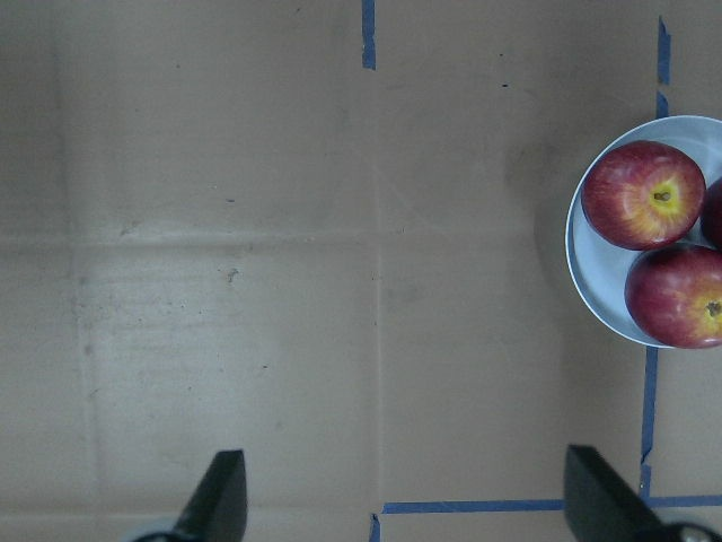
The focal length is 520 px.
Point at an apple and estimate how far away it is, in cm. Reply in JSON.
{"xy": [643, 192], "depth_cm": 35.6}
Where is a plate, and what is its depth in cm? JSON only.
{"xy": [600, 264], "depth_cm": 42.2}
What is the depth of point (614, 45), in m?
0.413
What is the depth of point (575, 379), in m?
0.446
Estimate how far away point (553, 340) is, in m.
0.442
